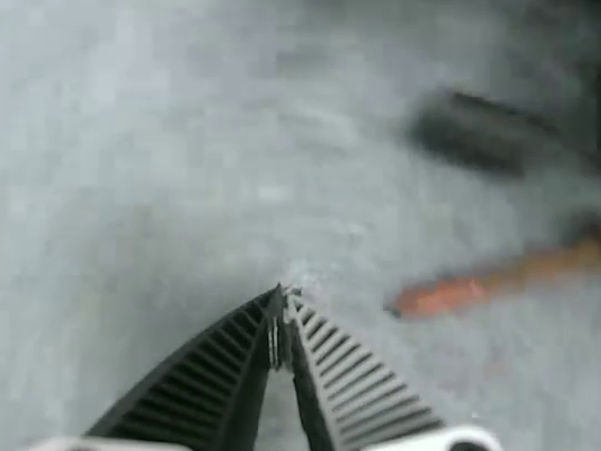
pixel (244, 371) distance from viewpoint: 10.0 cm
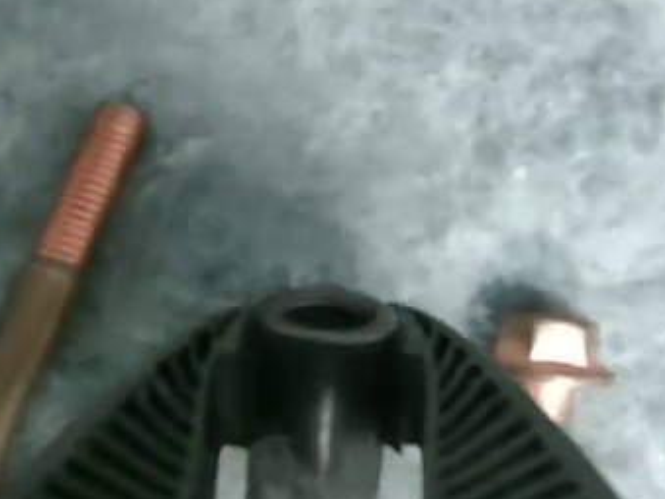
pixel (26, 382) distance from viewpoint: 14.0 cm
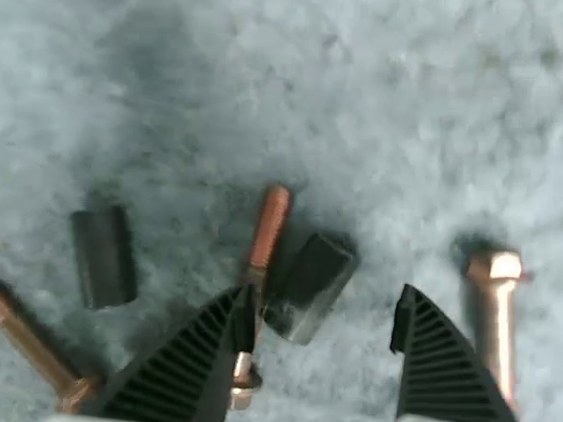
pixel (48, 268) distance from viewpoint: 16.2 cm
